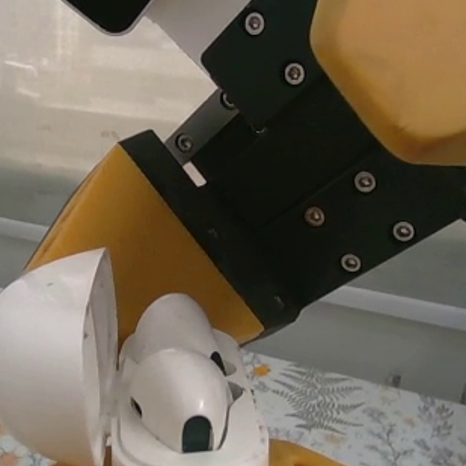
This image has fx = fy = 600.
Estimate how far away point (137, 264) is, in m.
0.129
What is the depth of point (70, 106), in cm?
83.5
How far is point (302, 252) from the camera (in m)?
0.153
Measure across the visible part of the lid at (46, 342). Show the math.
Actual size ≈ 2.5 cm
Endpoints: (46, 264), (46, 456)
Apparent size = 456 - 264 = 192 px
